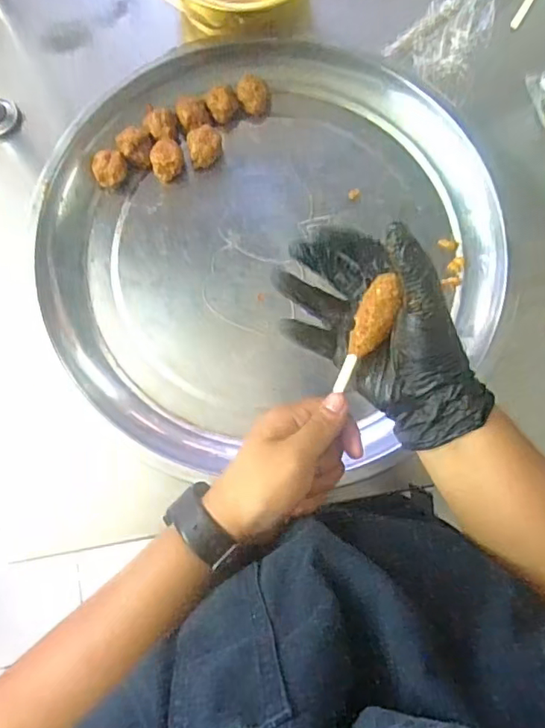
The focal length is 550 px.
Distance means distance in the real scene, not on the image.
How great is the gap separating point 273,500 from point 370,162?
41.5 cm

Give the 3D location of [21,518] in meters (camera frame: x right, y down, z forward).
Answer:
(-0.716, 0.438, 1.559)

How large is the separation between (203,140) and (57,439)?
129.7cm

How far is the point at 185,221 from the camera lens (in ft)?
1.954

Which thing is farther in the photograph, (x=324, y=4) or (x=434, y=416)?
(x=324, y=4)

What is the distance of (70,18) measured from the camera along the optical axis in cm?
63.5

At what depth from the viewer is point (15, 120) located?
2.031 ft

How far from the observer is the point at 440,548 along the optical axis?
1.102 ft

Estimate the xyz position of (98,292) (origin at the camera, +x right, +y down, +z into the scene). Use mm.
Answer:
(-181, -75, 571)

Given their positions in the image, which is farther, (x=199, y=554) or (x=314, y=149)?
(x=314, y=149)

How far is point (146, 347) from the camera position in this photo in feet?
1.842

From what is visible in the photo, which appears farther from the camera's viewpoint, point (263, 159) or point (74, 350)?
point (263, 159)

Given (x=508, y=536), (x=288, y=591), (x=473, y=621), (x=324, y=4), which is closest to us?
(x=473, y=621)

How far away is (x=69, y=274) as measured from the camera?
22.03 inches

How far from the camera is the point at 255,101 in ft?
1.984

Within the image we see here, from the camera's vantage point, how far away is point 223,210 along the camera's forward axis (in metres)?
0.597

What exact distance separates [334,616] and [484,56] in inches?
26.00

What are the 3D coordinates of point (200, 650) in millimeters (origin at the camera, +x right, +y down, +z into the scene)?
(-37, 148, 283)

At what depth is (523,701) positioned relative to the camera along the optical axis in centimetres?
21.5

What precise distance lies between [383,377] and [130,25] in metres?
0.556

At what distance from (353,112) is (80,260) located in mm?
344

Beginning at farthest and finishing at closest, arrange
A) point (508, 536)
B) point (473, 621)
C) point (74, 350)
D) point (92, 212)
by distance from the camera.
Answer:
1. point (92, 212)
2. point (74, 350)
3. point (508, 536)
4. point (473, 621)

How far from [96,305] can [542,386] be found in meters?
0.475
